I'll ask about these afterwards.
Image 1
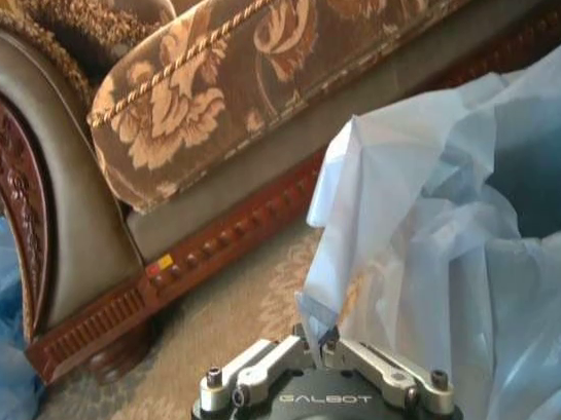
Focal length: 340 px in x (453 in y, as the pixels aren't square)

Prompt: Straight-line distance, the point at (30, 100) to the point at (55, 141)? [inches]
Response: around 2.5 inches

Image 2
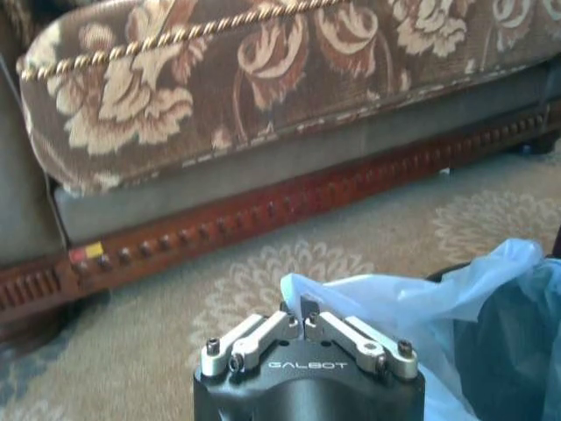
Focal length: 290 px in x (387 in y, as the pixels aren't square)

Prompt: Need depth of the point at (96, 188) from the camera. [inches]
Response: around 18.7 inches

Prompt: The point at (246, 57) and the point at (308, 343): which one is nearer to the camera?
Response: the point at (308, 343)

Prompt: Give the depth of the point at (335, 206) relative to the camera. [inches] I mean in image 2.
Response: around 28.8 inches

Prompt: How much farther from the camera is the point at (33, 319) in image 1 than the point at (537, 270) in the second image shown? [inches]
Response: 18.3 inches

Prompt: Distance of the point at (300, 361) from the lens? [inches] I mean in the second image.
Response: around 5.0 inches

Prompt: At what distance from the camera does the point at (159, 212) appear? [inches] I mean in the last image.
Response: around 23.4 inches

